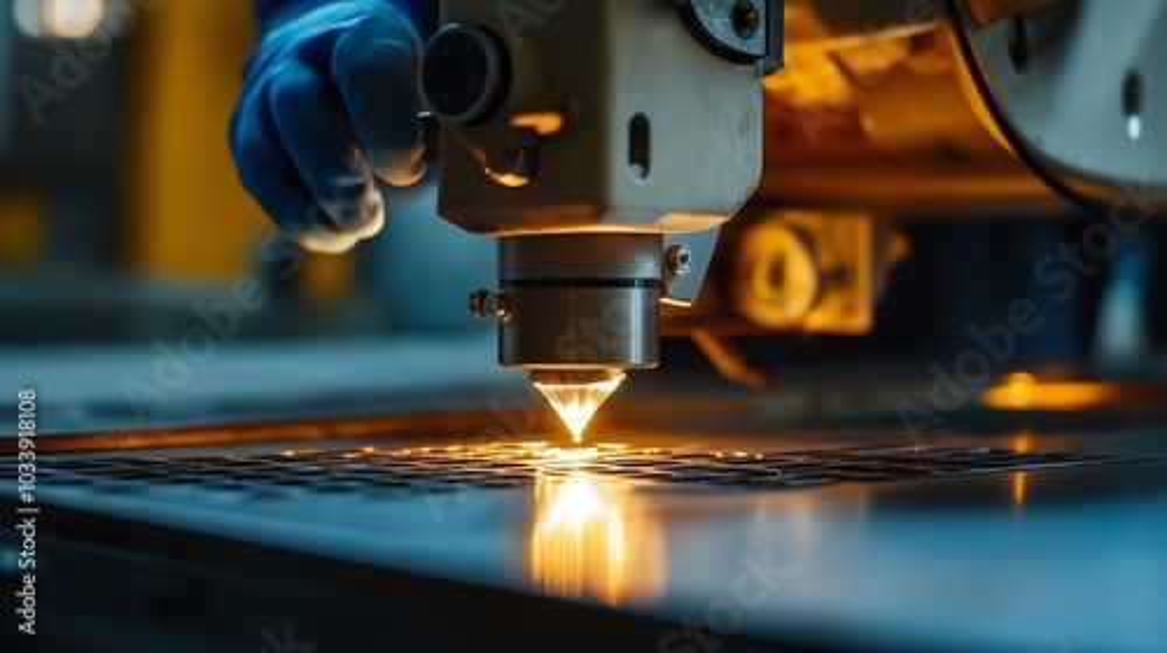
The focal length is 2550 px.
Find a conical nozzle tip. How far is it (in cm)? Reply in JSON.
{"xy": [577, 397], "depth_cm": 106.2}
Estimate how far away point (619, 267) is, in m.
1.012
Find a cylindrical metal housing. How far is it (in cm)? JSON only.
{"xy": [582, 302], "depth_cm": 101.0}
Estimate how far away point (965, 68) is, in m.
1.154
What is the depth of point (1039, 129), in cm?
118.2
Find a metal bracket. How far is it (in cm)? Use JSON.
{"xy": [692, 267], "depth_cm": 105.9}
